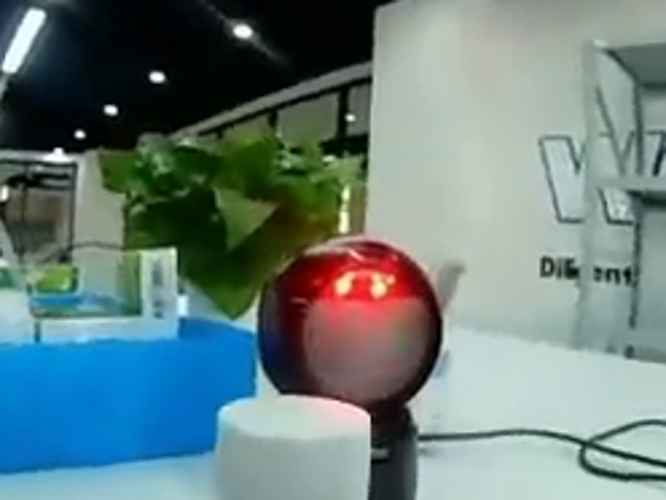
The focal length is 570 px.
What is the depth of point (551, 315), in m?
2.564
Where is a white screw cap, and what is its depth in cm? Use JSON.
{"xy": [294, 452], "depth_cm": 9.1}
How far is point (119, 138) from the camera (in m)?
6.144
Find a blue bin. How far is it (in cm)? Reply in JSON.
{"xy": [25, 407], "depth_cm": 29.4}
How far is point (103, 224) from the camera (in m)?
5.879
